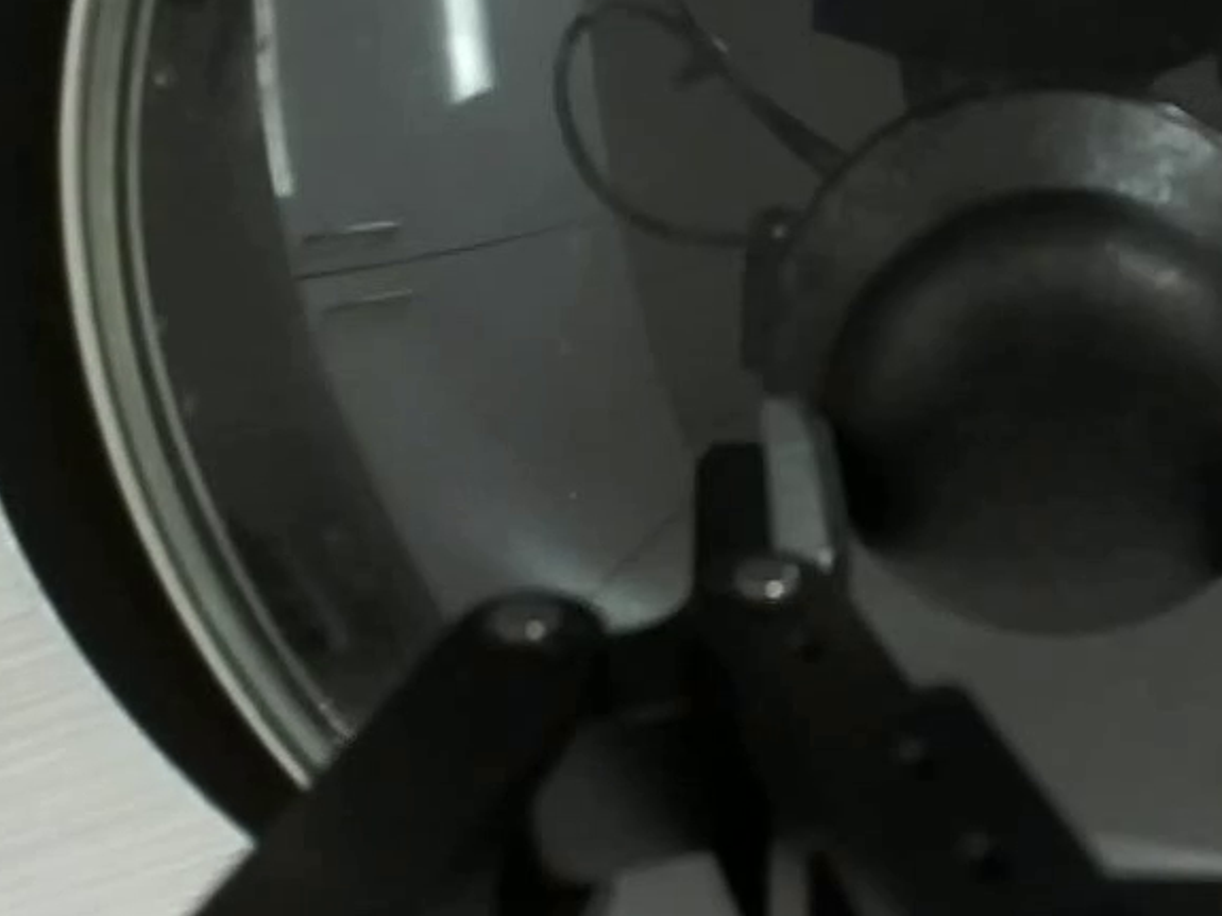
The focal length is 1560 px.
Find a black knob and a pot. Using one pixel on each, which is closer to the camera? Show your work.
Black knob: pixel (1065, 343), depth ≈ 14.5 cm
Pot: pixel (11, 260), depth ≈ 19.9 cm
Depths: 14.5 < 19.9
Closer to the camera: black knob
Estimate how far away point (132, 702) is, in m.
0.22
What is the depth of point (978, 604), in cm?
15.6
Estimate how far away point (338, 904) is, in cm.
9.2
